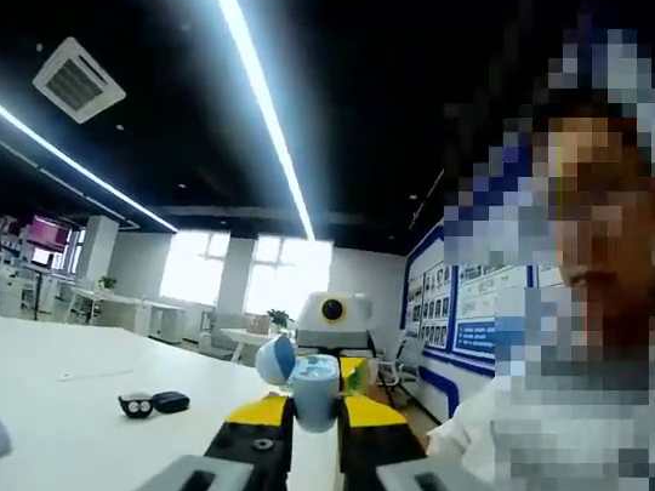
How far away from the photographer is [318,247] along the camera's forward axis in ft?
17.124

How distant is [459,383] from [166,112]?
388.2 centimetres

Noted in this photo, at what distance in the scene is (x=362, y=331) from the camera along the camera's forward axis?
9.95 inches

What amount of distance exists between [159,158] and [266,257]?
2948mm

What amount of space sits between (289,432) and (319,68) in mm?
2156

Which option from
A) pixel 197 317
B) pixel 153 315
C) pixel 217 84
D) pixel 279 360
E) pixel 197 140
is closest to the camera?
pixel 279 360

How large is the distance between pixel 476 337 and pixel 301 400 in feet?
7.619

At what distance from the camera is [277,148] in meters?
2.354

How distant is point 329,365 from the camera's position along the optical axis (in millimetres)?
120

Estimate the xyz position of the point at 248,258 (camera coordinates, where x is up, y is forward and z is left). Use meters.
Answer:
(-0.255, 5.071, 1.626)

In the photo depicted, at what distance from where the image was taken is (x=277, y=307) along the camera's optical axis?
470.6 centimetres

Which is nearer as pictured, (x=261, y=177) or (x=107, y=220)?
(x=261, y=177)

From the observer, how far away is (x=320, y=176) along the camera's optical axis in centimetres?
319.2

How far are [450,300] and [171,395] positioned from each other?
283.6 centimetres

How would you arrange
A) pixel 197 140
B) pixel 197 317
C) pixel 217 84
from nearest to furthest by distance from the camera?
pixel 217 84 → pixel 197 140 → pixel 197 317

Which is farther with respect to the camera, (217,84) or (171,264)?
(171,264)

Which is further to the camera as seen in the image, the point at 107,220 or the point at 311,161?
the point at 107,220

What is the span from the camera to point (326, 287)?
4.851m

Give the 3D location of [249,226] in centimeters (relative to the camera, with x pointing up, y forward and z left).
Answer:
(40.9, 494.9, 155.4)

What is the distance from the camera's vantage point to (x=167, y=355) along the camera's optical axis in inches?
30.66

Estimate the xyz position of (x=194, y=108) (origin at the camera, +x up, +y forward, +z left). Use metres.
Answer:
(1.388, 1.997, 1.252)

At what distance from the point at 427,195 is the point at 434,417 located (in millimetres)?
2776

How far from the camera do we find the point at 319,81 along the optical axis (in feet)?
5.876
